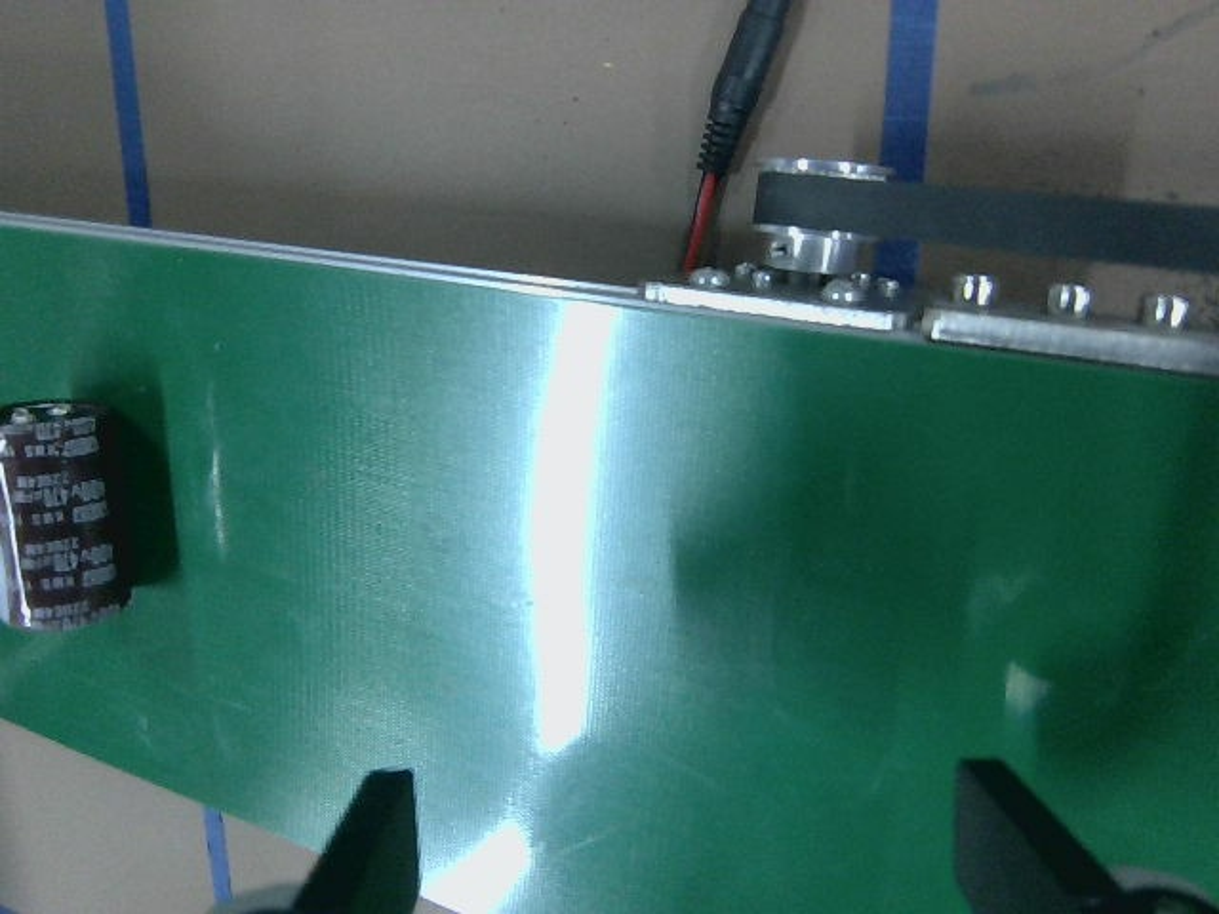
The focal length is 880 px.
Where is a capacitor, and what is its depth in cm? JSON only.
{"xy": [61, 547], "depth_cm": 21.2}
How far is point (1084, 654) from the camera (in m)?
0.148
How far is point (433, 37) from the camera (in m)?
0.240
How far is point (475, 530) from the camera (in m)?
0.190
